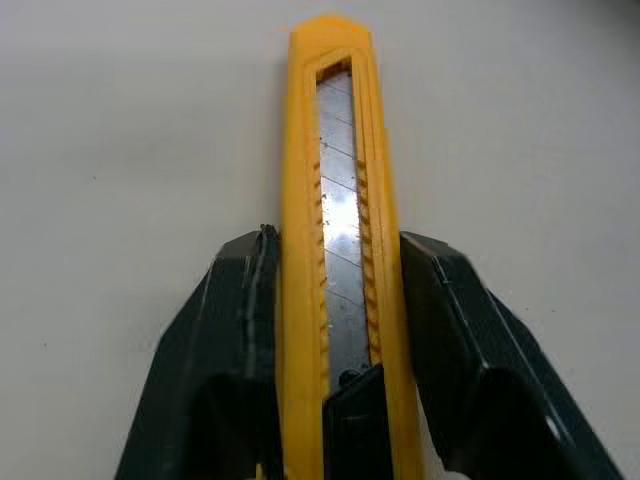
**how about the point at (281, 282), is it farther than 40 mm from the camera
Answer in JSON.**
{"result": true}

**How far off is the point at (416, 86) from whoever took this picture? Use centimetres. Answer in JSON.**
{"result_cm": 11.6}

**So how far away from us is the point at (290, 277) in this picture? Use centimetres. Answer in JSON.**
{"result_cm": 9.0}

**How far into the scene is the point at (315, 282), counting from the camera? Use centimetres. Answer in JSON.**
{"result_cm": 8.9}

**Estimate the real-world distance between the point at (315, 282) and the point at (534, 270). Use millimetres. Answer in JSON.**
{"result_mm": 58}

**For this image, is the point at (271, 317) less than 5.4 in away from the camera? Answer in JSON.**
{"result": true}

